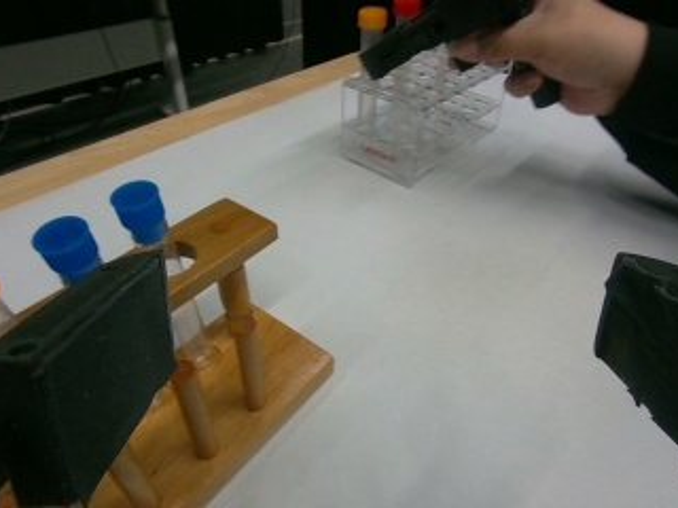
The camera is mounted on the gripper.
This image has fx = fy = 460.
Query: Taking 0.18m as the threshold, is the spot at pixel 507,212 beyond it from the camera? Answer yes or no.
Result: Yes.
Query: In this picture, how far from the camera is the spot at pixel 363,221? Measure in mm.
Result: Approximately 354mm.
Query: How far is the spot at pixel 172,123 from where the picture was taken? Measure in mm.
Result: Approximately 525mm.
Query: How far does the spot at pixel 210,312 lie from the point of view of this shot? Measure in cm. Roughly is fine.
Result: Approximately 28cm.
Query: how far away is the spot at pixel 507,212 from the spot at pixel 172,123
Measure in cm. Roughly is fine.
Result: Approximately 38cm.
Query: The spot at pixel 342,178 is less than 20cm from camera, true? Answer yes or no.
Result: No.
